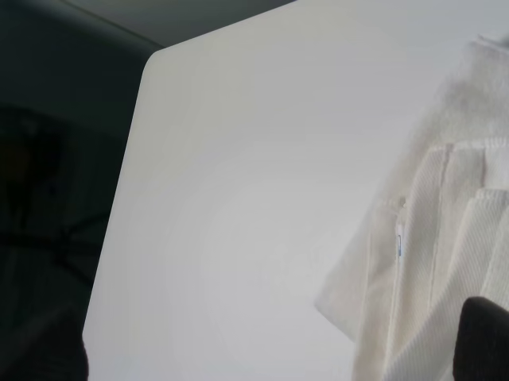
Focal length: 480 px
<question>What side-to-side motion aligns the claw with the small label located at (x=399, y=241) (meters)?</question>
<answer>right by 0.089 m</answer>
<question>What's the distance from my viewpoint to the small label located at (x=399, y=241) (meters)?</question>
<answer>0.295 m</answer>
